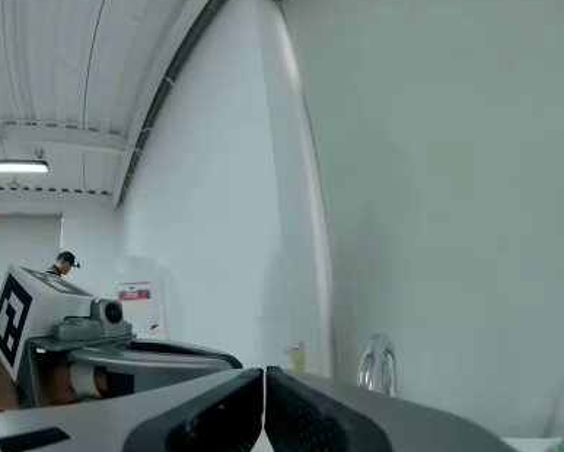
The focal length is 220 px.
Question: Which sits further from the lens, the surface at (x=462, y=241) or the surface at (x=299, y=238)?
Answer: surface at (x=299, y=238)

Question: How far into the scene is the surface at (x=140, y=212), counting from the camera, in centimeters?
Answer: 184.9

Question: Along the viewing direction, how far away is the surface at (x=290, y=283), in centimeters?
Answer: 51.7

Question: Work out how far the surface at (x=271, y=216) is from the camera's viewpoint. (in centimeters)
Answer: 56.0

Question: the surface at (x=169, y=296) vs the surface at (x=305, y=322), which is further away
Answer: surface at (x=169, y=296)

